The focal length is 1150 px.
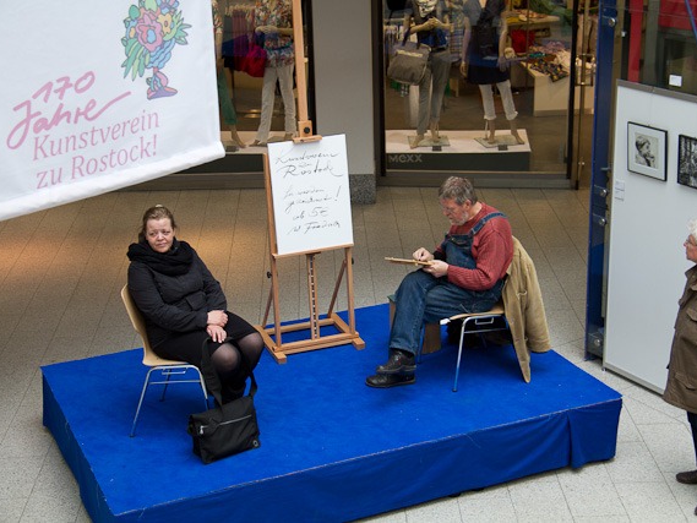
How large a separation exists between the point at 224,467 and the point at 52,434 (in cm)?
146

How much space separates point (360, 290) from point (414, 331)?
2110 mm

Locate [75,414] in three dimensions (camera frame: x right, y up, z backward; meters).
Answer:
(-1.39, -0.78, -5.88)

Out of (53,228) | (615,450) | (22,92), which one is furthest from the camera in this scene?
(53,228)

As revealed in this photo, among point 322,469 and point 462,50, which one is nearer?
point 322,469

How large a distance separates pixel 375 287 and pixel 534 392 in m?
2.35

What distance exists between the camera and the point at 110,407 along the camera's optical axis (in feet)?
19.6

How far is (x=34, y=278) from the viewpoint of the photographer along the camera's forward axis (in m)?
8.53

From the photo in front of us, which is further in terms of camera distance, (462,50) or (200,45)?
(462,50)

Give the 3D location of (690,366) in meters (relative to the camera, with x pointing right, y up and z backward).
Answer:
(1.54, -0.47, -5.17)

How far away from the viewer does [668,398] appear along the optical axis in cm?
527

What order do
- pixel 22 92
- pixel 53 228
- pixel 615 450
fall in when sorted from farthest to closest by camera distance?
pixel 53 228 > pixel 615 450 > pixel 22 92

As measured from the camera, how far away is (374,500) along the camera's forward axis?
5417 mm

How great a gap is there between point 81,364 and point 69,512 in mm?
1124

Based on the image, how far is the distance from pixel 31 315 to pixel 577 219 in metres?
4.43

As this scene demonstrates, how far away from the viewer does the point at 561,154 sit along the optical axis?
10.5m

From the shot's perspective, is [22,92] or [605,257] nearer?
[22,92]

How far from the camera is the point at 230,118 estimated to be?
10.7m

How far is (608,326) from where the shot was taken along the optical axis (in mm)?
6687

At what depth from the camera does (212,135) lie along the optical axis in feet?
18.2

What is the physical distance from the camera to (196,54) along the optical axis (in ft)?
17.9

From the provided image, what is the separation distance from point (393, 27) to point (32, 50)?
5778 millimetres

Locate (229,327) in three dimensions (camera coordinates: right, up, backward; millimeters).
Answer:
(-596, -332, -5792)
